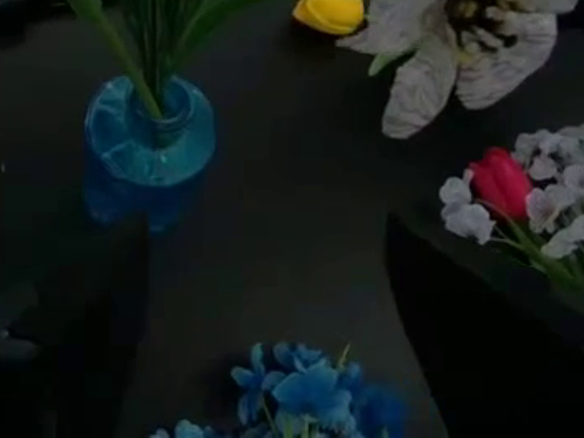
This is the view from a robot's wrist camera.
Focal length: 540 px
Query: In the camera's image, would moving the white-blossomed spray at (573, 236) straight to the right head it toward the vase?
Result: no
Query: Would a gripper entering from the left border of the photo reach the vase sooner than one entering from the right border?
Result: yes
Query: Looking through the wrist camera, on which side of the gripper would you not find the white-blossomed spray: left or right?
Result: left
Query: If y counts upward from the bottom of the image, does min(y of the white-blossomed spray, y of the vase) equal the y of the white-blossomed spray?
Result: yes
